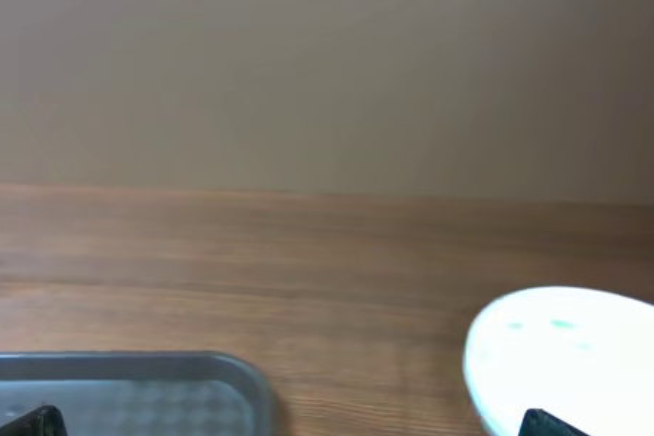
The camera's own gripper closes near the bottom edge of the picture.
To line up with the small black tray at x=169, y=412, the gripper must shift left.
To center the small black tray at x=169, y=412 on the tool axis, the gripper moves 0.078 meters left and 0.141 meters down.
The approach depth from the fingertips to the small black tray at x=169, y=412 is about 0.157 meters.
